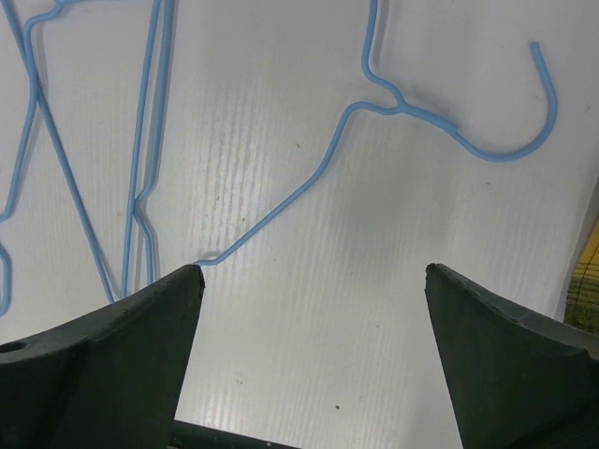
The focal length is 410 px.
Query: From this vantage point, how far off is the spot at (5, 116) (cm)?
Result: 26.8 centimetres.
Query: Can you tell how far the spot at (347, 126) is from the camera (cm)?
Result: 23.0 centimetres.
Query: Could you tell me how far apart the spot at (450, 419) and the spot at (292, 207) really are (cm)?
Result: 17.4 centimetres.
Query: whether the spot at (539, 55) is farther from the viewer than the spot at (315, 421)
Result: No.
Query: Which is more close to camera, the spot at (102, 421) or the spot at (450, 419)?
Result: The spot at (102, 421).
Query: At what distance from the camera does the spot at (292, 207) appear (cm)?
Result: 24.7 centimetres.
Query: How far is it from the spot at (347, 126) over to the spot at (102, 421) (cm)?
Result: 18.8 centimetres.
